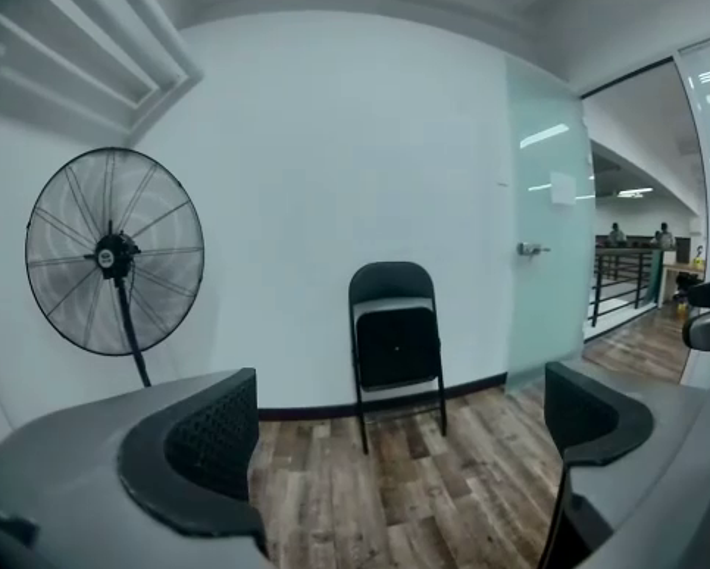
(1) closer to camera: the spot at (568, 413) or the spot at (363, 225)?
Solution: The spot at (568, 413)
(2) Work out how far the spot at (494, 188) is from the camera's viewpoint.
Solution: 108.4 centimeters
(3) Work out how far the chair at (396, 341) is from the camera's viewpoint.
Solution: 109.9 centimeters
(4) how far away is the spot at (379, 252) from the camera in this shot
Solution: 113.2 centimeters
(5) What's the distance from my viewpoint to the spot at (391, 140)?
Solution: 101.4 centimeters
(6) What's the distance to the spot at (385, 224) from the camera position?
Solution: 110.5 centimeters
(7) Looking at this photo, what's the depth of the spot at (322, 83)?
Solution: 93.1 centimeters
